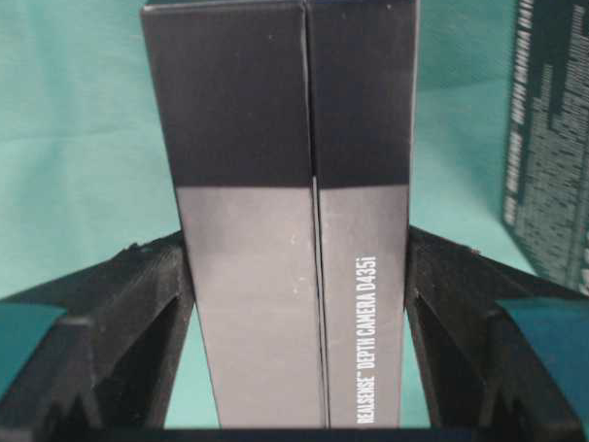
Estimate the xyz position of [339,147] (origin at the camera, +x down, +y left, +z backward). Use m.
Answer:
(-0.016, -0.010, -0.131)

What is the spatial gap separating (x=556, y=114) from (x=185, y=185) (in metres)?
0.151

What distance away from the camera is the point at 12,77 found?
0.773 feet

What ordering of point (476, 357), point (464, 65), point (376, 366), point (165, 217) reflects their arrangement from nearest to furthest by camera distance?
1. point (476, 357)
2. point (376, 366)
3. point (464, 65)
4. point (165, 217)

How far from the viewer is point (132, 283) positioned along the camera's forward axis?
0.118 meters

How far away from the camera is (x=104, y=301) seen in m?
0.106

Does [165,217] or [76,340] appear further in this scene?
[165,217]

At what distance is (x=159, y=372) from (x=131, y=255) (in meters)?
0.027

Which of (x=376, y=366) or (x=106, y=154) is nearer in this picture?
(x=376, y=366)

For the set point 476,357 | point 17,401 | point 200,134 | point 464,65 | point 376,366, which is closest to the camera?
point 17,401

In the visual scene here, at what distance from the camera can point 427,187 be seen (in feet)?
0.939

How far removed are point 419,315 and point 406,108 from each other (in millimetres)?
49

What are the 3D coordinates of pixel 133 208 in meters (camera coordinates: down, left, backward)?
(-0.006, 0.071, -0.272)

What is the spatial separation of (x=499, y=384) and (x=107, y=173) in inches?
8.03

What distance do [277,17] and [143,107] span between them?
0.146m

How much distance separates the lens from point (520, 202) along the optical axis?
270 millimetres

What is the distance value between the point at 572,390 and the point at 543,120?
167 mm

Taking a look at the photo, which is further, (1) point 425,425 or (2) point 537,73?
(1) point 425,425

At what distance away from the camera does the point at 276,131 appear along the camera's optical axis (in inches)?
5.05

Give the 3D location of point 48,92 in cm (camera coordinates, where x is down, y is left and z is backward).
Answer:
(-5.0, 9.6, -24.1)

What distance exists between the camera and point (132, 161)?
10.27 inches

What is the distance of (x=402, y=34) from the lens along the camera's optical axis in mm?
117

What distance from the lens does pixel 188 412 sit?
0.343 m
